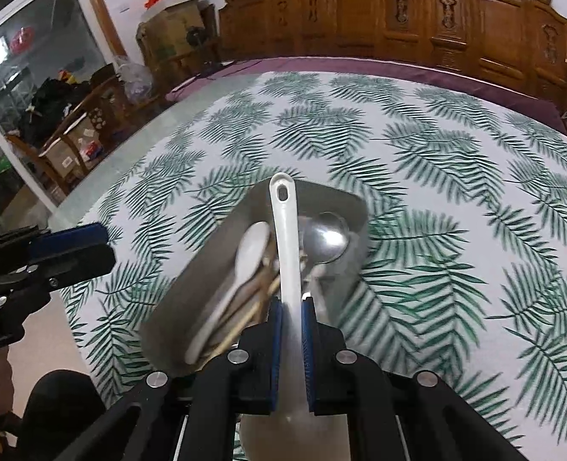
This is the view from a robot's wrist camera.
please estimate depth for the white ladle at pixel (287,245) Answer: 145 millimetres
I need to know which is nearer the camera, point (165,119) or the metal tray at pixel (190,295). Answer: the metal tray at pixel (190,295)
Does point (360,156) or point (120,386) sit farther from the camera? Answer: point (360,156)
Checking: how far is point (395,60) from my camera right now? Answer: 955 millimetres
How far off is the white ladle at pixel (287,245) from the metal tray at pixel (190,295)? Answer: 127 millimetres
